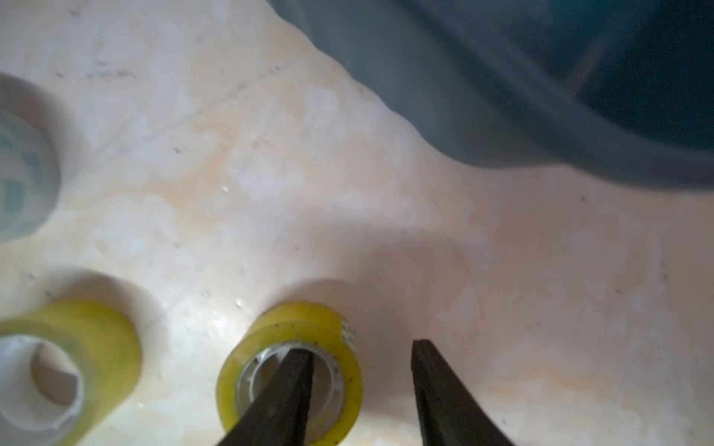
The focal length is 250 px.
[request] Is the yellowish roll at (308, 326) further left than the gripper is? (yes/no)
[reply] yes
